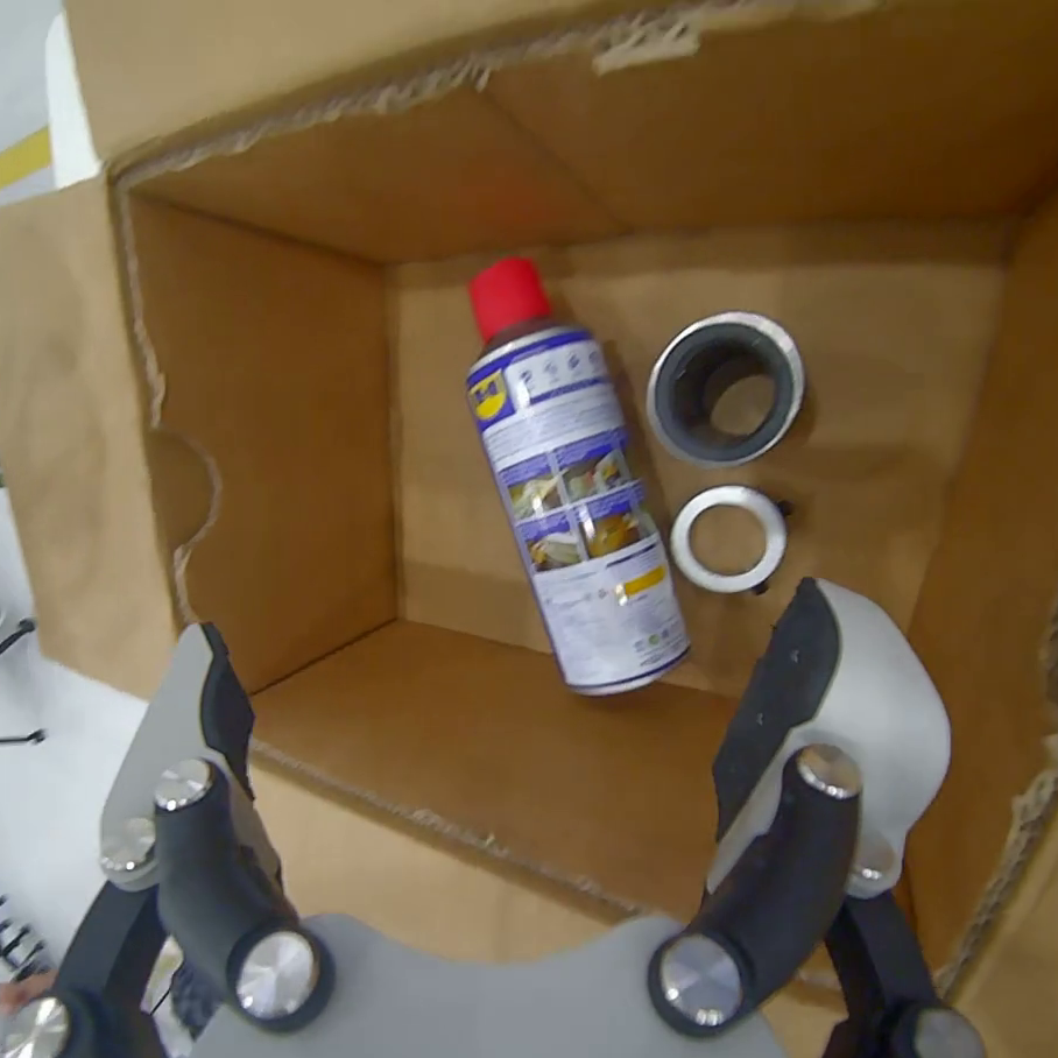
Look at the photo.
Operator: For a 150 millimeters opening, is the blue-and-white can narrow enough? (Y/N)
Robot: Y.
Operator: What is the distance between the camera and the blue-and-white can? Reply in plain English.
Robot: The distance between the lens and the blue-and-white can is 237 millimeters.
Operator: What size is the blue-and-white can along its longest edge? Reply in plain English.
Robot: Along its longest axis, the blue-and-white can measures 197 millimeters.
Operator: How far does the dark sleeve @ (x=725, y=389) sit from the blue-and-white can @ (x=573, y=491)? Reply in plain English.
Robot: A straight line from the blue-and-white can to the dark sleeve would be 86 millimeters long.
